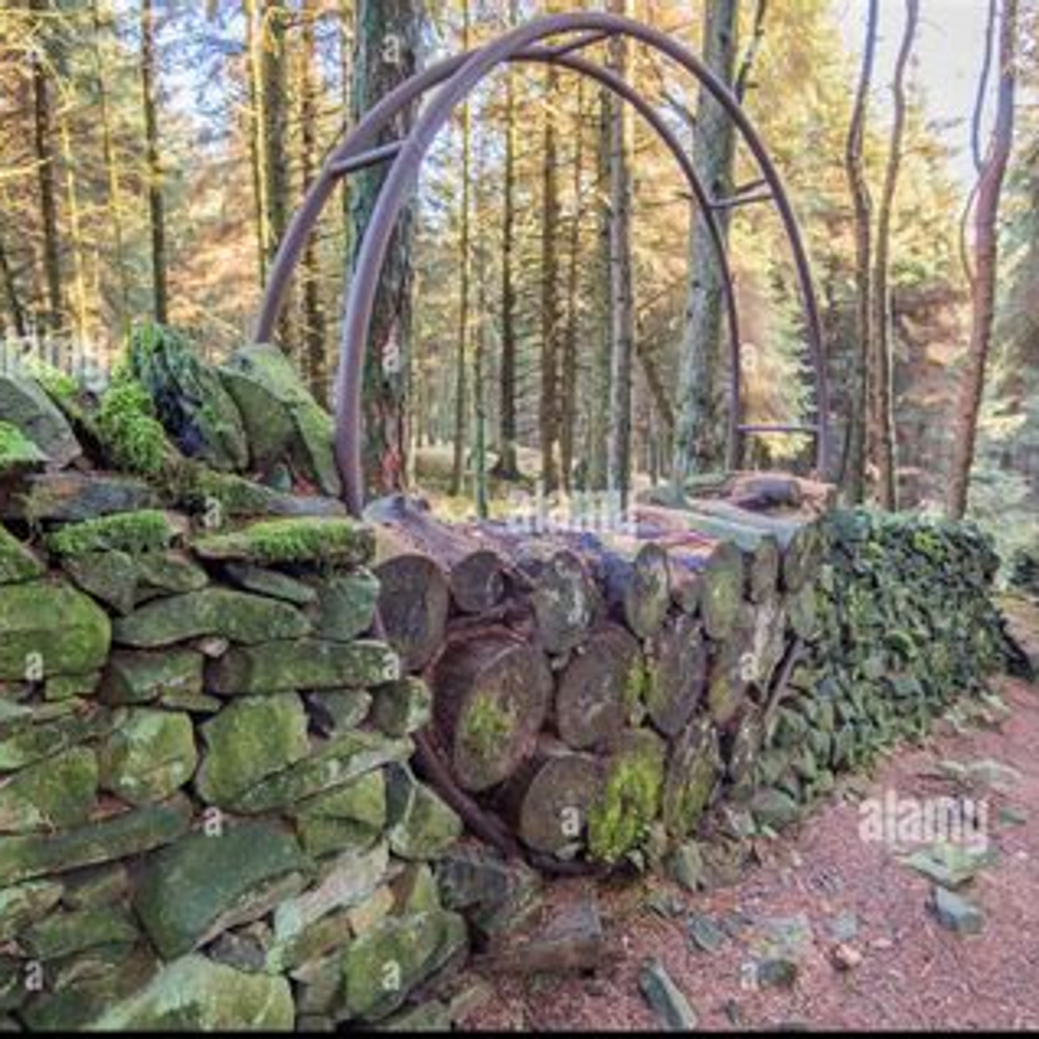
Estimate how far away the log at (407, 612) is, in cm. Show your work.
Edges: (408, 552), (422, 671)
Physical size ≈ 39.4 cm
Size in pixels = √((422 - 408)² + (671 - 552)²) = 120 px
Focal length ≈ 790 px
Depth = focal length × physical size / size in pixels = 790 × 39.4 / 120 = 259.4 cm
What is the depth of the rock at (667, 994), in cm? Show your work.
Edges: (644, 963), (692, 1029)
Physical size ≈ 29.9 cm
Size in pixels = √((692 - 644)² + (1029 - 963)²) = 82 px
Depth = focal length × physical size / size in pixels = 790 × 29.9 / 82 = 288.1 cm
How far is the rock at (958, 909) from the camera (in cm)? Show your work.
Edges: (928, 901), (982, 922)
Physical size ≈ 27.3 cm
Size in pixels = √((982 - 928)² + (922 - 901)²) = 58 px
Depth = focal length × physical size / size in pixels = 790 × 27.3 / 58 = 371.8 cm
